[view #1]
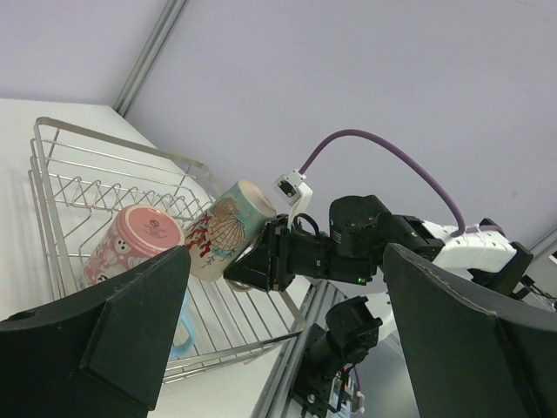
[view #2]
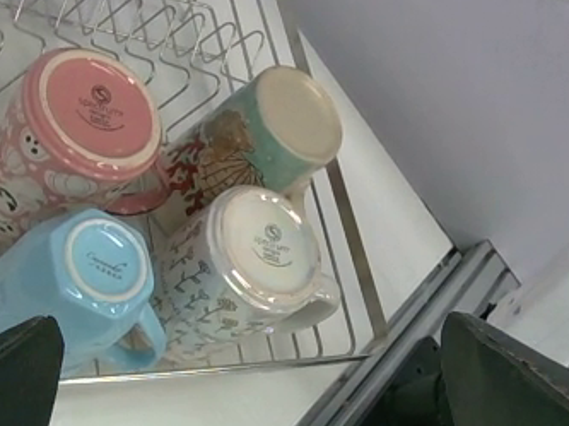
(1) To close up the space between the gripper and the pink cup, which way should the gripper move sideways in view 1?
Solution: left
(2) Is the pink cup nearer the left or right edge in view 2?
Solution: left
